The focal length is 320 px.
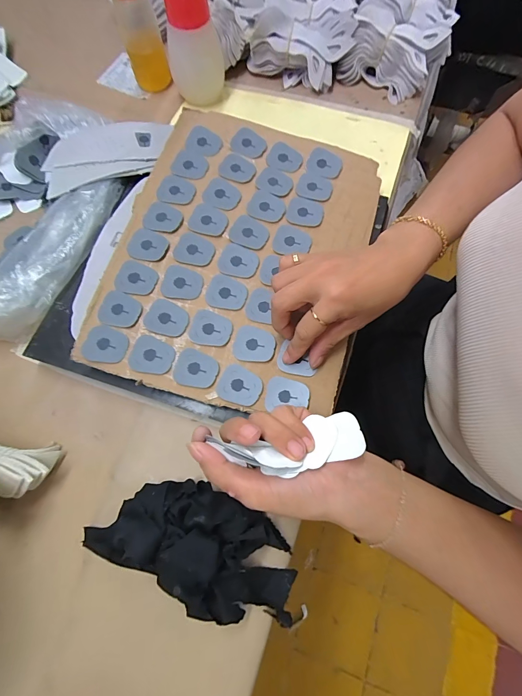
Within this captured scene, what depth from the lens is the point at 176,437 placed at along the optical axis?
31.1cm

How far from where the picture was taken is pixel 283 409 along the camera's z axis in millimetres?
238

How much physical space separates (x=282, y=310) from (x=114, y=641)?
1.001ft

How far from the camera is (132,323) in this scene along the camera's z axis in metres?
0.298

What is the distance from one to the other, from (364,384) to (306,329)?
0.175m

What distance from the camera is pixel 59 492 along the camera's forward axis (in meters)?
0.300

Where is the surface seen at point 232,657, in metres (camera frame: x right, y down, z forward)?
(-0.024, 0.253, 0.259)

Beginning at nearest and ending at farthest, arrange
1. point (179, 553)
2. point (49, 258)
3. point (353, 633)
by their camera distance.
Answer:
point (179, 553)
point (49, 258)
point (353, 633)

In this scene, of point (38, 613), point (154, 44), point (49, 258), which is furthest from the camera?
point (154, 44)

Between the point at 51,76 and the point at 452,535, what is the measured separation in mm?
744

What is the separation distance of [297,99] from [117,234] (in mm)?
327

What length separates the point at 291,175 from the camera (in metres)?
0.355

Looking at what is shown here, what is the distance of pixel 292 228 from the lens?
0.333 metres

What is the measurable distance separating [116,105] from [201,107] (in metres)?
0.121

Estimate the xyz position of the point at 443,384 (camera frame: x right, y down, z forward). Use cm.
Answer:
(17.8, 3.5, 30.9)

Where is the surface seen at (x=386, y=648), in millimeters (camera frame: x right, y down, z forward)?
(335, 803, 849)

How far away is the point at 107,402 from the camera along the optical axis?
325 mm

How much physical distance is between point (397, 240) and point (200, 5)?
35.5 centimetres

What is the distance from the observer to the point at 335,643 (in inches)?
33.66

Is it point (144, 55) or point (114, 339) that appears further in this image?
point (144, 55)

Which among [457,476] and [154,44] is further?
[154,44]

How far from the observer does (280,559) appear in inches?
10.99

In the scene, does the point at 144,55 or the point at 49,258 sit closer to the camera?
the point at 49,258
